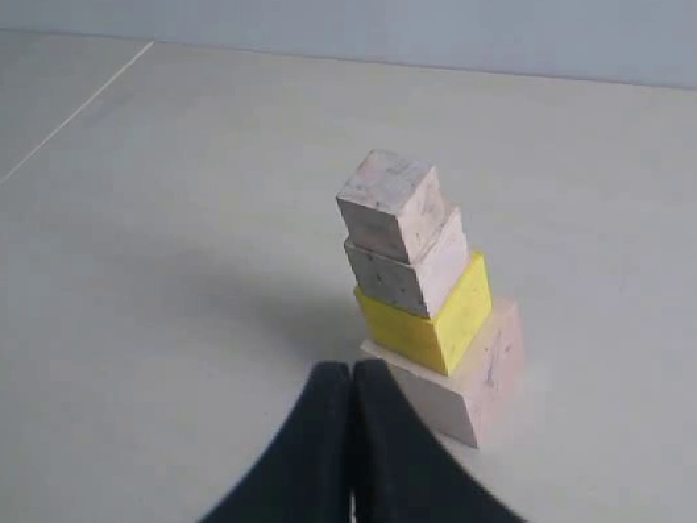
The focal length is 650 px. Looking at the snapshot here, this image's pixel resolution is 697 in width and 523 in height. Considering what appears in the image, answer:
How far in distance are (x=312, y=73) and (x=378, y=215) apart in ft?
1.832

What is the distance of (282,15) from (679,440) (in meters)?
0.651

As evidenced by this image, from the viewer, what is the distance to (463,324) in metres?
0.408

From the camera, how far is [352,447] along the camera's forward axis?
0.103m

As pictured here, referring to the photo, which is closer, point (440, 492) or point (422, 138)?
point (440, 492)

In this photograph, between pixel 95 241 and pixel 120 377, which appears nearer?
pixel 120 377

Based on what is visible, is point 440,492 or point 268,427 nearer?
point 440,492

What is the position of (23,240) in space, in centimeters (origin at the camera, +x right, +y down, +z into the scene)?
(-38.7, -2.5, 77.4)

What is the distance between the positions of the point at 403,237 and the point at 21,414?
1.508ft

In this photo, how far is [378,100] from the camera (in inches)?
29.66

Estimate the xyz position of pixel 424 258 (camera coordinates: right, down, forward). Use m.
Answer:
(0.041, -0.001, 0.346)

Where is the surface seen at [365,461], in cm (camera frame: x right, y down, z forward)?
(0.2, 2.8, 9.3)

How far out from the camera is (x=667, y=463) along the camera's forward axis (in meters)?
0.426

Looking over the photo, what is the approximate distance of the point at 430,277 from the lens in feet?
1.169

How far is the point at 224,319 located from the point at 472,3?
1.343ft

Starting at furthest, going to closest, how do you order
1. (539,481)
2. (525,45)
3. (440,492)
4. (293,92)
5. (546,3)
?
(293,92), (525,45), (546,3), (539,481), (440,492)

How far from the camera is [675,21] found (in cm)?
58.1

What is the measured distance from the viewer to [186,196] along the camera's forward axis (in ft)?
2.437

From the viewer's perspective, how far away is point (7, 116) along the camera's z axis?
97.9 cm

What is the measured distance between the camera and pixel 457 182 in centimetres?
63.6

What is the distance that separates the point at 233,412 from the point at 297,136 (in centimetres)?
34.7

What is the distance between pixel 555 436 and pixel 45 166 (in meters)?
0.725

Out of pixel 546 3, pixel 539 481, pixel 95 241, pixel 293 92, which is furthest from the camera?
pixel 293 92
